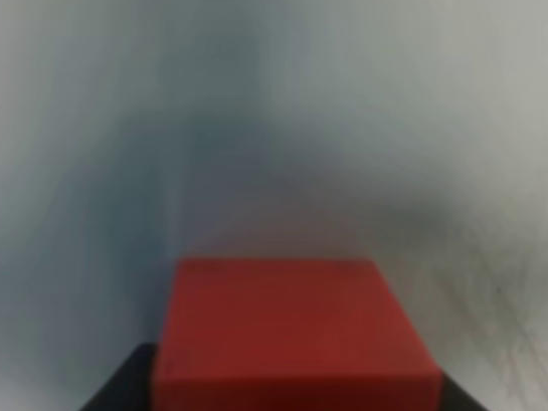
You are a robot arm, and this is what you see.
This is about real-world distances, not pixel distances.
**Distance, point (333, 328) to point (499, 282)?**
1.9 inches.

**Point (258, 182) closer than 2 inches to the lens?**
No.

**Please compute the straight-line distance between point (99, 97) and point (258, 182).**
1.3 inches.

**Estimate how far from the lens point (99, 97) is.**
4.4 inches.

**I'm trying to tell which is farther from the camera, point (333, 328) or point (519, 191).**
Point (519, 191).

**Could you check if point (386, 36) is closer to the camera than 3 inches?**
No.

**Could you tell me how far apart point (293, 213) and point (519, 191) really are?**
1.8 inches.

